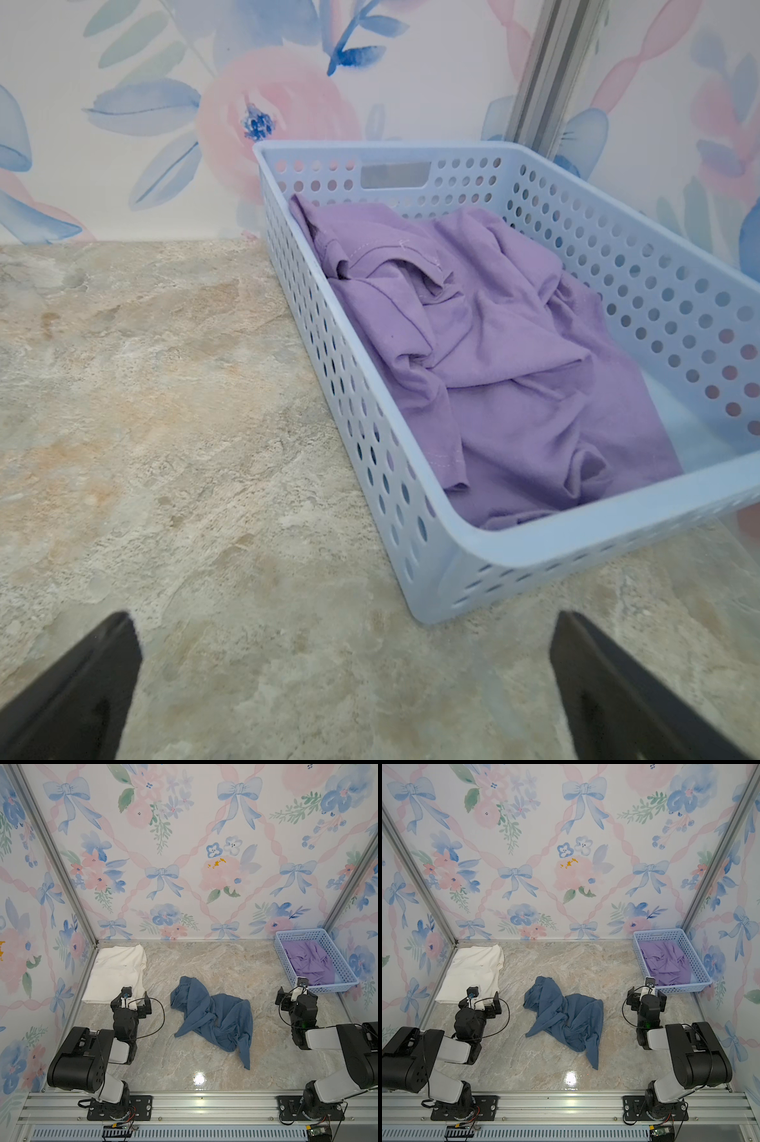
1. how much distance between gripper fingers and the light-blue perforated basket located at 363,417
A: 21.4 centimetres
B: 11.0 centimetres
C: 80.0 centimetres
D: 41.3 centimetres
B
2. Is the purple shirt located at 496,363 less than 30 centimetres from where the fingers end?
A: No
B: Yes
B
